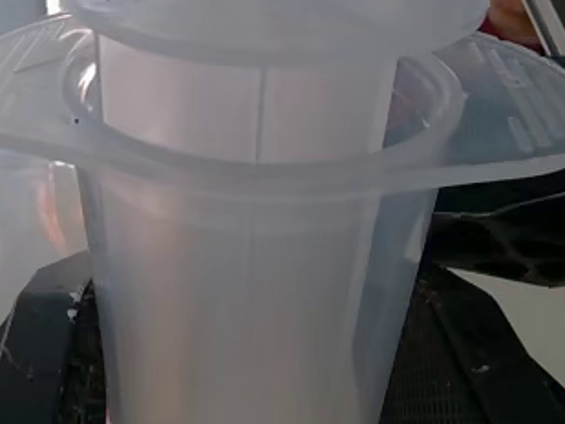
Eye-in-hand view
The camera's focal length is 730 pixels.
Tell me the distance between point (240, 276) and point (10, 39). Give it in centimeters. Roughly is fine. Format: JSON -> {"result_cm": 4}
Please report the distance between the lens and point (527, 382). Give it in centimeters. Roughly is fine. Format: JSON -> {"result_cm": 7}
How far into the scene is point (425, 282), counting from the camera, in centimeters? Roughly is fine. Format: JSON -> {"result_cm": 8}
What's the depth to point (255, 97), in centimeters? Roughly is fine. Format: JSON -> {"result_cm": 6}
